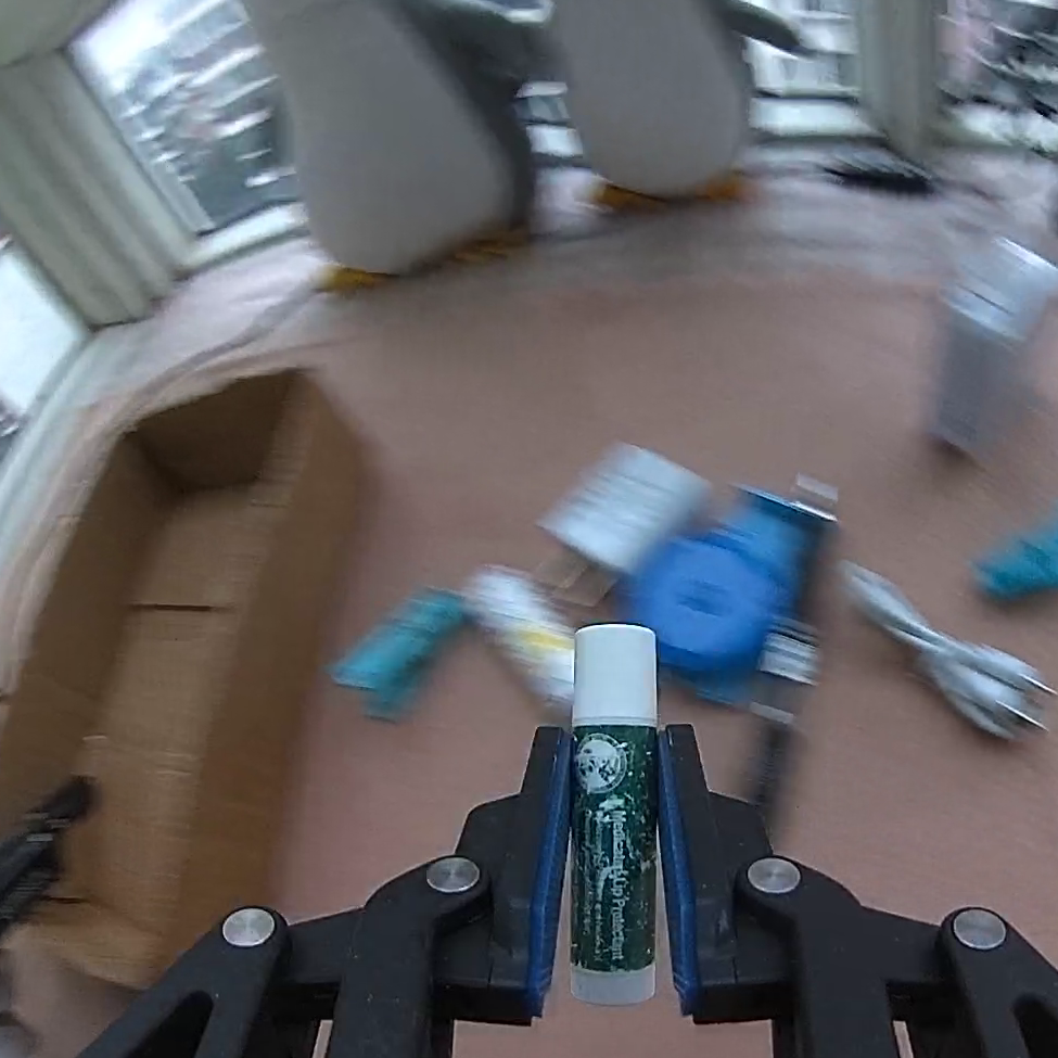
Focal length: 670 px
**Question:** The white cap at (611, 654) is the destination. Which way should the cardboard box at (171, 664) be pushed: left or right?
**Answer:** right

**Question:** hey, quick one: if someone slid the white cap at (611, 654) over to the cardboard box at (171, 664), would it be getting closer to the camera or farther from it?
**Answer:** farther

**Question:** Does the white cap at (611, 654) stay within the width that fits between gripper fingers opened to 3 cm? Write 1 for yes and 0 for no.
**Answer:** 1

